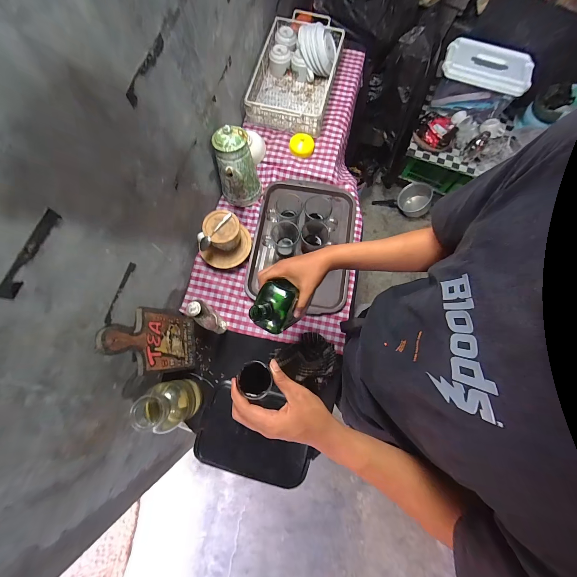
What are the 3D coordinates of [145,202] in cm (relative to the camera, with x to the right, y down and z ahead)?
(-28.8, -17.2, 50.7)

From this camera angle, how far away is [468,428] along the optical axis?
207 mm

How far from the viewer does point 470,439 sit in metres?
0.20

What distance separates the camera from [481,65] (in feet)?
3.99

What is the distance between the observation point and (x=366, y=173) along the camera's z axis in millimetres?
1606

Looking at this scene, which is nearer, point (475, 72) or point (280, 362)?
point (280, 362)

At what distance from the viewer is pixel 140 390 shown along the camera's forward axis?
0.66 metres

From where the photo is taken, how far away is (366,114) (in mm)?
1215

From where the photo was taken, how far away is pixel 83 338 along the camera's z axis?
420mm

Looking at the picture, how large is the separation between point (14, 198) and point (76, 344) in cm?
23.1

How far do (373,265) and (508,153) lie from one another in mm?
1391

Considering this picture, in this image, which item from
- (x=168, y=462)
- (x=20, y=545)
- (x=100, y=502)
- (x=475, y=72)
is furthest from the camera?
(x=475, y=72)

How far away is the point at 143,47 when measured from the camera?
0.41m

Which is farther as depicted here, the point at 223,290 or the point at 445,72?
the point at 445,72

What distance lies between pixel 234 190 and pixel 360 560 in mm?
1729

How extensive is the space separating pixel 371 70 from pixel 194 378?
1.39 m

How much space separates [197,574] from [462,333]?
5.548ft

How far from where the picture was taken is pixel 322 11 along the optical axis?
92.0 cm

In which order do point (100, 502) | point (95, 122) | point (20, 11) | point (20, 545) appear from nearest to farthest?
point (20, 11), point (95, 122), point (20, 545), point (100, 502)

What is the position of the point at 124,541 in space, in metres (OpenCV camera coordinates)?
(-0.920, 1.421, 1.421)

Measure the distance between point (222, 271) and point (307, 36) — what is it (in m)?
0.83

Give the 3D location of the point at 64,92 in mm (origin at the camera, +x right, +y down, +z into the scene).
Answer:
(-273, -239, 308)

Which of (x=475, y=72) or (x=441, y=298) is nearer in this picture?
(x=441, y=298)
